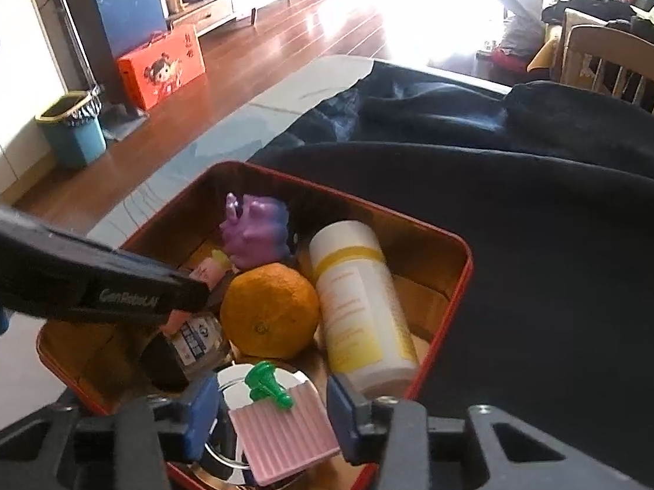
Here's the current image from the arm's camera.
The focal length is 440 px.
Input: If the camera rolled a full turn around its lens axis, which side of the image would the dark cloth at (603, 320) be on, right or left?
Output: right
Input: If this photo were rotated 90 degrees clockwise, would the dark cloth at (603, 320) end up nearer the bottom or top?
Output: bottom
